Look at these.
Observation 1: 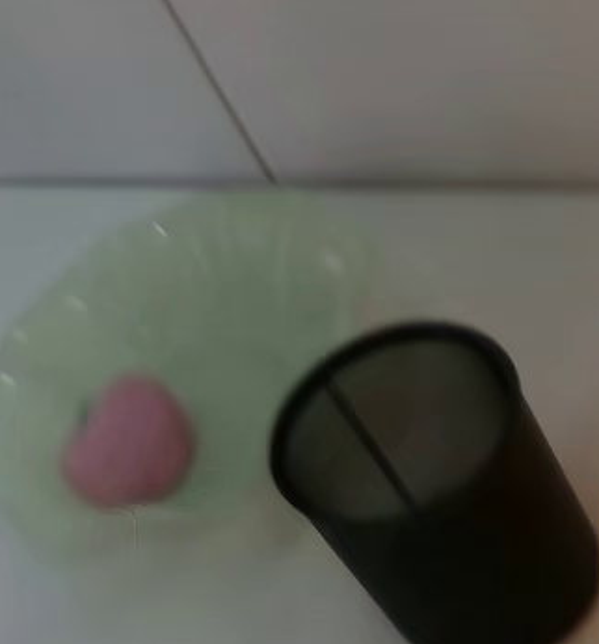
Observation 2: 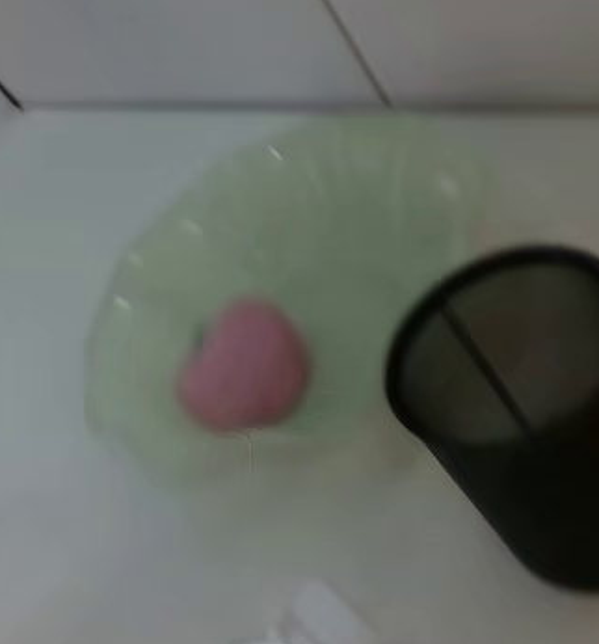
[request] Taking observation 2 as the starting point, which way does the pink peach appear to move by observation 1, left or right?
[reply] Left
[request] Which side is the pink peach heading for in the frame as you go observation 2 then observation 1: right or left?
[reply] Left
